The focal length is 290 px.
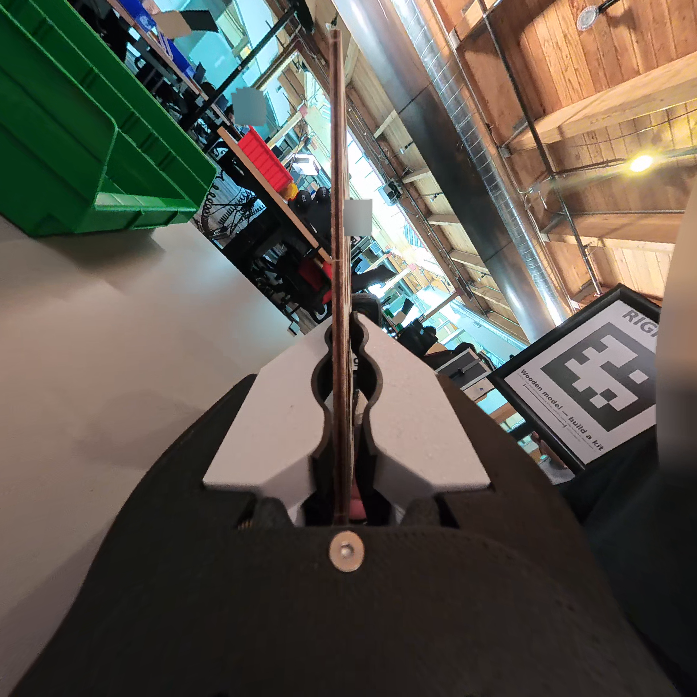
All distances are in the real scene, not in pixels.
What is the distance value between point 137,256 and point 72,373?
17.0cm

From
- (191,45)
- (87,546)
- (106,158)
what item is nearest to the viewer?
(87,546)

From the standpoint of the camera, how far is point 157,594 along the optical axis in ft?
0.145

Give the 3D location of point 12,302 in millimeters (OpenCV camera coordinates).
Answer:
(-186, -25, 162)

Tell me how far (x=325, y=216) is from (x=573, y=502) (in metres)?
1.615

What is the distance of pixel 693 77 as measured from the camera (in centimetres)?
174.5

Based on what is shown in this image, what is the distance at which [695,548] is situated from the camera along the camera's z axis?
8.47 inches

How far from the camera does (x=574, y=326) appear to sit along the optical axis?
594 millimetres

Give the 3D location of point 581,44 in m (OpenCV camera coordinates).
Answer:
(1.967, -2.561, 2.466)

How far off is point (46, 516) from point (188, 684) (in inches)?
5.21

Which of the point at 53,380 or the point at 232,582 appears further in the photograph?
the point at 53,380

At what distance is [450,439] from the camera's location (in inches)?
2.89

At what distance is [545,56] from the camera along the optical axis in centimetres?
277.2

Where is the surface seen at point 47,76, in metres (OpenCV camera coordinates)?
(-0.162, -0.147, 0.158)

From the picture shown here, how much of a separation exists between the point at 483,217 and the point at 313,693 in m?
4.780

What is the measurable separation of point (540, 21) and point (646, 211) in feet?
6.677

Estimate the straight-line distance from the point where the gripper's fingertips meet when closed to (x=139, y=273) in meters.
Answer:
0.236

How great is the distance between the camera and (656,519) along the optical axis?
244 mm

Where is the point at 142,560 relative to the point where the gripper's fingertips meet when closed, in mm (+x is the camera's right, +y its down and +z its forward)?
(-36, 53, -100)

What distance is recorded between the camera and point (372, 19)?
3.078 m

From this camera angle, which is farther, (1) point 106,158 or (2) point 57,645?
(1) point 106,158

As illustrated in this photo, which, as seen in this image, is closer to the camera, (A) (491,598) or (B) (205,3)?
(A) (491,598)

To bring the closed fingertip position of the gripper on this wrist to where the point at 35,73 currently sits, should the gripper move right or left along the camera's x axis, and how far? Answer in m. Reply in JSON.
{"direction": "left", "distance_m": 0.168}

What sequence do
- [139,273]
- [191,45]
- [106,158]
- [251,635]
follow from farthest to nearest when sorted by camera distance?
1. [191,45]
2. [139,273]
3. [106,158]
4. [251,635]

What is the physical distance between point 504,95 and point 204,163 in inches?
171.36

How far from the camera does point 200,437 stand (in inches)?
2.90

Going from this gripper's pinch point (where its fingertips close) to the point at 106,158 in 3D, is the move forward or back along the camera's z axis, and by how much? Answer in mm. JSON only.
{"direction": "forward", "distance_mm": 25}
